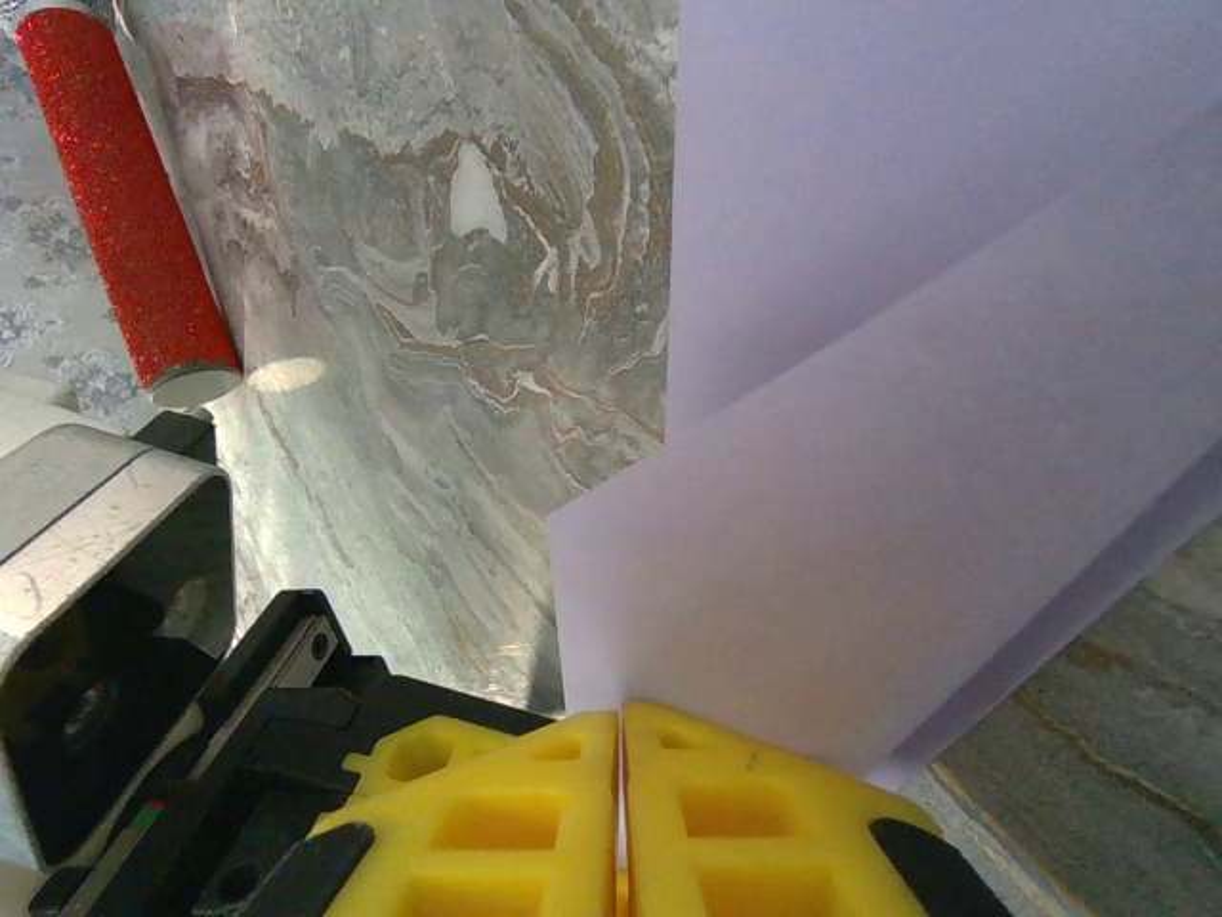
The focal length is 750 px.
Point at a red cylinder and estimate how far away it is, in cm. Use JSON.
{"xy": [172, 323], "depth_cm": 31.0}
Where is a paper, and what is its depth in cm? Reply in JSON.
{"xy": [799, 577], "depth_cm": 8.3}
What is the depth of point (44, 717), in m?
0.089
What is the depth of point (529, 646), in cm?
16.8
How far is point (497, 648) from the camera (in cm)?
18.2
